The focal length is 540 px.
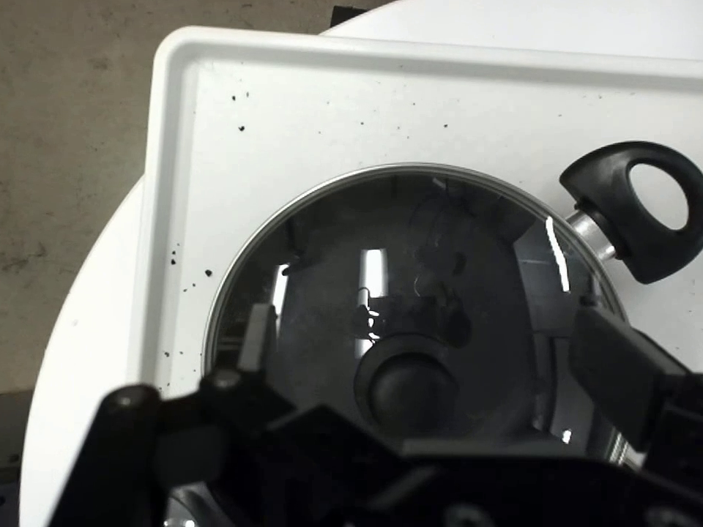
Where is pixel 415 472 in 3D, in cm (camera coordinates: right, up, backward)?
(1.0, -3.3, -8.5)

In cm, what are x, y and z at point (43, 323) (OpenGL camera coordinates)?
(-74.0, -14.4, -125.2)

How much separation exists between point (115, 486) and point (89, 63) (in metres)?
1.353

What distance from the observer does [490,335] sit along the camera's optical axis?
334mm

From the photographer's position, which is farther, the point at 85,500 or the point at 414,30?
the point at 414,30

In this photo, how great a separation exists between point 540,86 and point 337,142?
0.160 meters

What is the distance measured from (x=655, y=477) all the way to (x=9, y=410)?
49.05 inches

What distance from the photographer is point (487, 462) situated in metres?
0.097

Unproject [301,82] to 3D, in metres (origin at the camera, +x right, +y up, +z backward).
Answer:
(-0.041, 0.146, -0.431)

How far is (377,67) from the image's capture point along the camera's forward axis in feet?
1.386

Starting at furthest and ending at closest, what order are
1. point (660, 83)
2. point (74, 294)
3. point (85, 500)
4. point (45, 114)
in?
point (45, 114) → point (74, 294) → point (660, 83) → point (85, 500)

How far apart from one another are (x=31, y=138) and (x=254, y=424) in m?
1.384

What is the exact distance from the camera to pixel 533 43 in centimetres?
42.2

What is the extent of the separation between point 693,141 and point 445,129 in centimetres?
18.0

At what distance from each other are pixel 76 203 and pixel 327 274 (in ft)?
3.607

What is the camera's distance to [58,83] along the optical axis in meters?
1.214

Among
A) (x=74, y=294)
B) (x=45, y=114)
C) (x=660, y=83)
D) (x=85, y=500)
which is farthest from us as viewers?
(x=45, y=114)

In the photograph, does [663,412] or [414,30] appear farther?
[414,30]

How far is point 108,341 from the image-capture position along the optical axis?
45.0 cm

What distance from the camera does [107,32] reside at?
1.200 metres

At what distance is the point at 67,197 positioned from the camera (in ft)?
4.037

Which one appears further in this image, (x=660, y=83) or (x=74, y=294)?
(x=74, y=294)

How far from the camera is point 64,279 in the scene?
1243 millimetres
